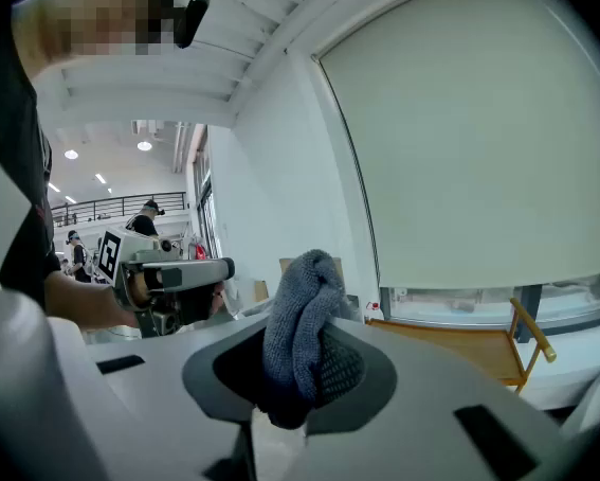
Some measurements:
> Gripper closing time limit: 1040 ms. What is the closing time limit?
The closing time limit is 1040 ms.
> Need the closer of the spot at pixel (233, 126) and the spot at pixel (324, 310) to the camera.
the spot at pixel (324, 310)
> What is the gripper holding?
It is holding a blue-grey cloth.
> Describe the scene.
A wrist or gripper camera looks out over a gripper holding a blue-grey cloth in a bright, white-walled room. On the left, a person stands close by with a handheld device bearing a black-and-white marker, and other people are in the background. On the right are a large pale blind over a window and a wooden piece of furniture.
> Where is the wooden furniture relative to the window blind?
Below the blind
> Find the distance between the cloth at (302, 316) and the spot at pixel (357, 358). Answer in meters.
0.03 metres
